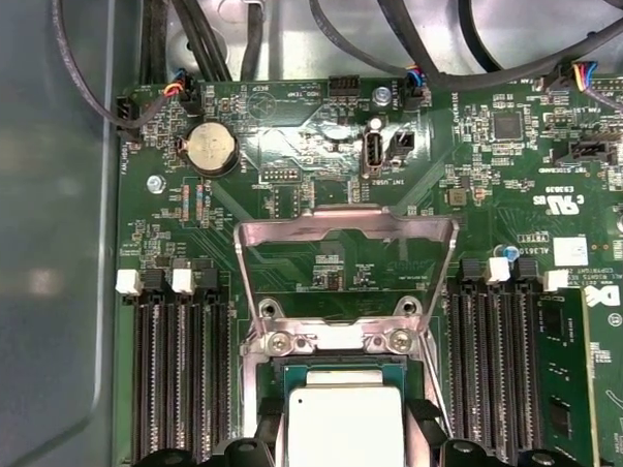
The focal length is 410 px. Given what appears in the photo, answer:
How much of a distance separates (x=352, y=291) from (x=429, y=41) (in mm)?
122

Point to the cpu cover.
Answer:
(347, 227)

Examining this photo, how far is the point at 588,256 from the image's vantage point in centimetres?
16.3

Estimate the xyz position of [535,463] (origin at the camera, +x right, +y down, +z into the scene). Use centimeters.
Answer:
(5.4, 5.5, 9.5)

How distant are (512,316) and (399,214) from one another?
5.9 cm

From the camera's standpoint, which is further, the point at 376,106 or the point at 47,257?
the point at 376,106

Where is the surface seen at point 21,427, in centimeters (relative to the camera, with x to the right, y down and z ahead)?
(-8.3, 5.6, 11.6)

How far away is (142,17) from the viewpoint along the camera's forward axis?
19.2 centimetres

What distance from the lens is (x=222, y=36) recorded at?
196 mm

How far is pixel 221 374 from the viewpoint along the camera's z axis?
0.159 meters

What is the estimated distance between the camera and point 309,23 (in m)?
0.192

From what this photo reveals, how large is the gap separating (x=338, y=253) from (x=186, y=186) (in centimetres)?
6.9

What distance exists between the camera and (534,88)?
0.171 m

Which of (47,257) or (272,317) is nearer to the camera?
(47,257)

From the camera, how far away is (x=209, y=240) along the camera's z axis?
167 millimetres

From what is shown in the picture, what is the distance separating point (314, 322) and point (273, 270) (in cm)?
2.7

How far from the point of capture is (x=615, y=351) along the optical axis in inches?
6.24

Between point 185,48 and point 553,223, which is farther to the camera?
point 185,48
